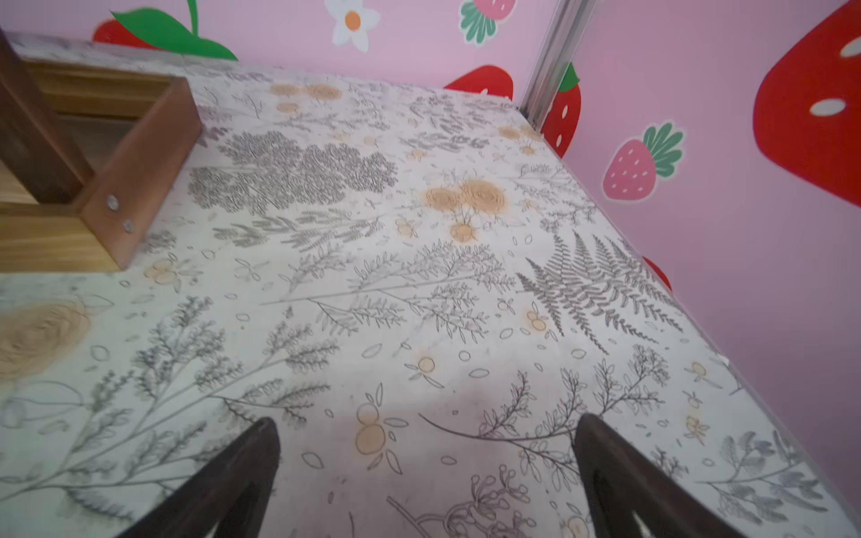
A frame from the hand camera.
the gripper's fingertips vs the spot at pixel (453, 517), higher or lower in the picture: higher
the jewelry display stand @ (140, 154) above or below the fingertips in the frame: above
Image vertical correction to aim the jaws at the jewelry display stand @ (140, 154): up
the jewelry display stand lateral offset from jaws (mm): left by 170
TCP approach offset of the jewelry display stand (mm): 122
